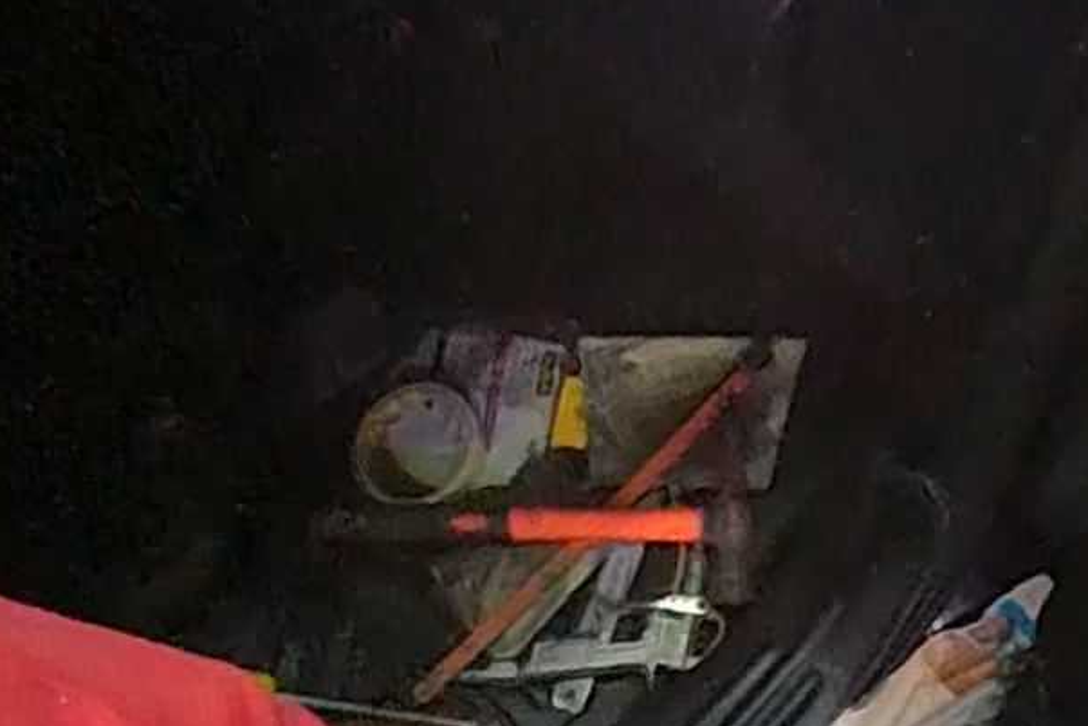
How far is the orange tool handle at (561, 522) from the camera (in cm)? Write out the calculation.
Endpoints: (449, 527), (705, 526)
Actual size ≈ 15.9 cm
Apparent size = √((705 − 449)² + (527 − 526)²) = 256 px
Focal length ≈ 1210 px
Depth = focal length × actual size / apparent size = 1210 × 15.9 / 256 = 75.2 cm
